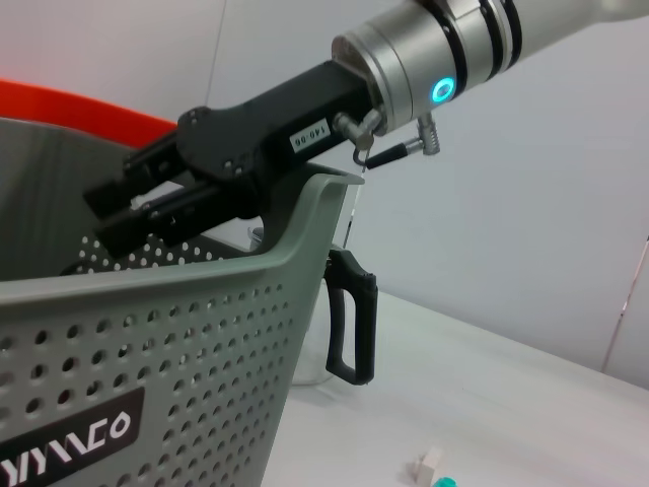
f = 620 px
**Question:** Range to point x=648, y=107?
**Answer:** The estimated depth of point x=648, y=107 from the camera is 28.9 inches.

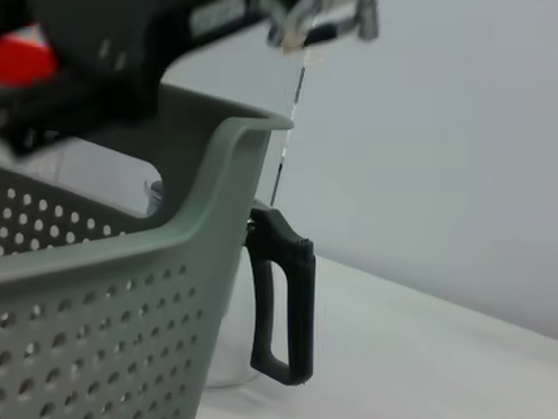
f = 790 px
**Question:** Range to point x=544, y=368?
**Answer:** The estimated depth of point x=544, y=368 from the camera is 27.5 inches.

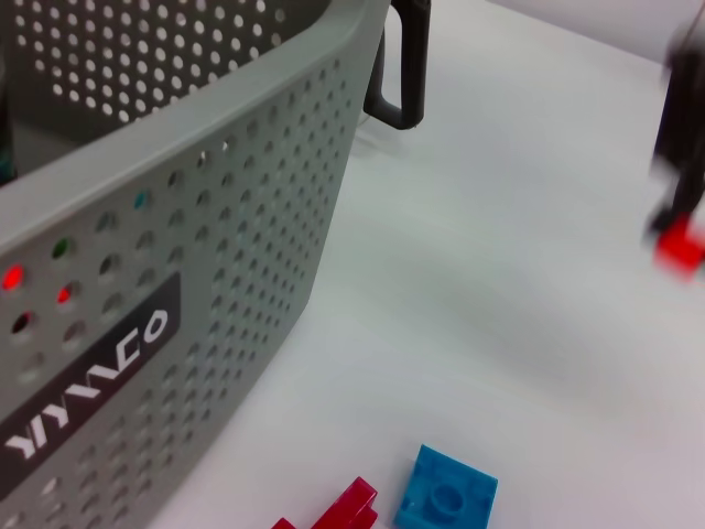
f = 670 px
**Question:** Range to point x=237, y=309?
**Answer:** The estimated depth of point x=237, y=309 from the camera is 8.0 inches.

